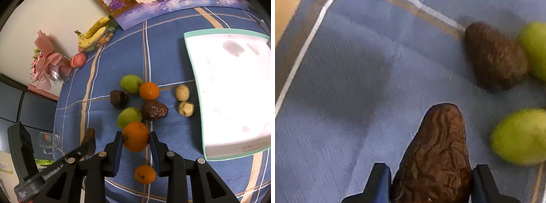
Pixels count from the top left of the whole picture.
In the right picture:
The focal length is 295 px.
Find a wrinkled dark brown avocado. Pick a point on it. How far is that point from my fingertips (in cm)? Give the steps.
Where the fingertips would meet: pixel (426, 170), depth ≈ 13.1 cm
Wrinkled dark brown avocado: pixel (432, 171), depth ≈ 11.3 cm
Ahead = object depth - fingertip depth = 11.3 - 13.1 = -1.8 cm
Right of the fingertips ≈ 0.3 cm
Down from the fingertips ≈ -0.4 cm
Straight-line distance = sqrt(ahead^2 + right^2 + down^2) = sqrt((-1.8)^2 + 0.3^2 + (-0.4)^2) = 1.9 cm
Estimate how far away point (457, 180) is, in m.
0.11
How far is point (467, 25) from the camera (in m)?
0.22
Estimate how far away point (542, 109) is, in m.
0.22
